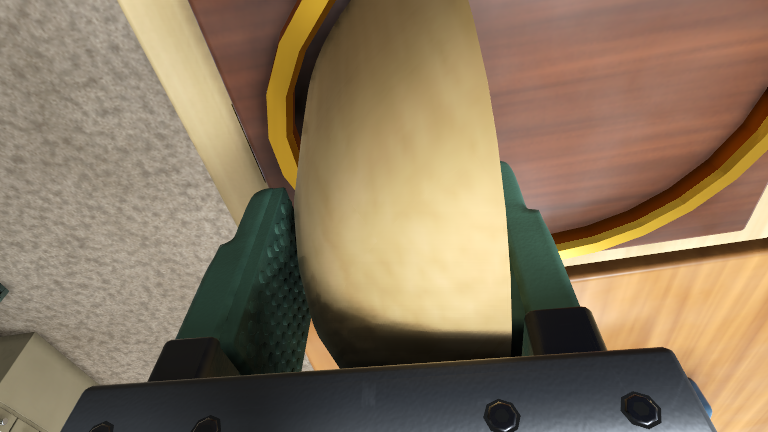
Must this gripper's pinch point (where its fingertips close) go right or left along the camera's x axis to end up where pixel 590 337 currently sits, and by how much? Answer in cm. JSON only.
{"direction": "right", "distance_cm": 3.3}

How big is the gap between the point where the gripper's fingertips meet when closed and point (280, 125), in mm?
64

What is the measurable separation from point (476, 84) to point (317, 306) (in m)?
0.056

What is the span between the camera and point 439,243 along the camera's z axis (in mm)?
66

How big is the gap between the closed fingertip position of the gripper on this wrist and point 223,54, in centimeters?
9.0

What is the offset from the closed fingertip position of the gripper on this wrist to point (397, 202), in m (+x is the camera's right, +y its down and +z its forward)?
(0.002, -0.005, -0.061)

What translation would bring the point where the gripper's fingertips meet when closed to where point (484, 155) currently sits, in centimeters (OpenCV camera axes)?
(1.4, -1.1, -6.9)

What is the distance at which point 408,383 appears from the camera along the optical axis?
6.4 centimetres

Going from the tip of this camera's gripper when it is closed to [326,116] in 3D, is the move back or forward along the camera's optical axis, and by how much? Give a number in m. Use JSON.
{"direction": "back", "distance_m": 0.031}

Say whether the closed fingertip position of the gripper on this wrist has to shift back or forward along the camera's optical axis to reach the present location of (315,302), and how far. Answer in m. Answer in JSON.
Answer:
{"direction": "back", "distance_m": 0.038}

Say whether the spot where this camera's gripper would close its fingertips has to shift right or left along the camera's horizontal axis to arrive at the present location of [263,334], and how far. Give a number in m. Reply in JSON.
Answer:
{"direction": "left", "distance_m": 0.028}

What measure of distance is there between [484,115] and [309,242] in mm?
48

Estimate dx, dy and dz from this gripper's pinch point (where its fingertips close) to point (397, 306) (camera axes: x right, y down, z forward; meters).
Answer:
(0.002, 0.013, -0.058)

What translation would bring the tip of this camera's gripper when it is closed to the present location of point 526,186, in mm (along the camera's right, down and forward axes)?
(67, -16, 71)

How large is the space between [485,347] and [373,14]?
0.085 meters

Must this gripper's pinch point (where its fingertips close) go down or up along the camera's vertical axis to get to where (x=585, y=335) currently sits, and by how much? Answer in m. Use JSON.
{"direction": "down", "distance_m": 0.017}

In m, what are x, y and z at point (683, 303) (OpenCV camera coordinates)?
(0.203, 0.059, 0.288)

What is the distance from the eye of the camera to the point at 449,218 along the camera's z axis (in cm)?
6.5

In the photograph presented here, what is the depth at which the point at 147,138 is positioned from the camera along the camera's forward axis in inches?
42.36

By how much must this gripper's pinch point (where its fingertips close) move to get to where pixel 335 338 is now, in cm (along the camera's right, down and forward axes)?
(-1.1, 2.3, -4.2)
